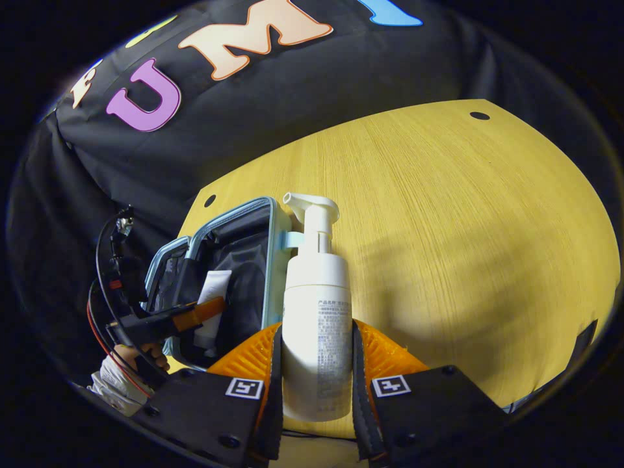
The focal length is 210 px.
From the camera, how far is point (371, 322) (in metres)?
0.23

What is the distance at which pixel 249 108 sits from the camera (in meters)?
0.50

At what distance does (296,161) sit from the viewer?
545 mm

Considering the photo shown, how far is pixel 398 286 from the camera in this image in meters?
0.24

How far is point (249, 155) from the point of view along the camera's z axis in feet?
2.16

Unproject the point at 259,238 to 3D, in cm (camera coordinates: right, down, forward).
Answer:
(-9.8, 1.0, 38.5)

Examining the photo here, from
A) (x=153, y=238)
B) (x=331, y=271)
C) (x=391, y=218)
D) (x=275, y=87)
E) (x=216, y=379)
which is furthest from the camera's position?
(x=153, y=238)

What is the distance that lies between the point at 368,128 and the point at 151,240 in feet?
2.93

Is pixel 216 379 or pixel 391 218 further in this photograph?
pixel 391 218

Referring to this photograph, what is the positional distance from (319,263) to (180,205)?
3.125 ft

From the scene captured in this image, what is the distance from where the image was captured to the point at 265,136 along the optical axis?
59.8 centimetres

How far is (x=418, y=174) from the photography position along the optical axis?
0.33m

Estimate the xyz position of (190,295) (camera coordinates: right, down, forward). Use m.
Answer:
(-0.225, 0.127, 0.326)

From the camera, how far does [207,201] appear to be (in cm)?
68.5

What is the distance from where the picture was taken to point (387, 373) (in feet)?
0.24

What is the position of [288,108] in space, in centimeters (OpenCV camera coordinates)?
(-7.0, -42.1, 51.5)

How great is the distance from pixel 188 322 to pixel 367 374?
25.8 centimetres

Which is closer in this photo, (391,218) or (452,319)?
(452,319)

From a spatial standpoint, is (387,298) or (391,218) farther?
(391,218)

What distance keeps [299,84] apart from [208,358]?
2.443 ft

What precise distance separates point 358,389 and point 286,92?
2.215 feet

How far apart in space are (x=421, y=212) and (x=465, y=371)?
0.26 meters

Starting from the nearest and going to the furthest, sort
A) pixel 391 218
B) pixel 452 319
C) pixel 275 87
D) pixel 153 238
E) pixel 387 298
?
pixel 452 319
pixel 387 298
pixel 391 218
pixel 275 87
pixel 153 238
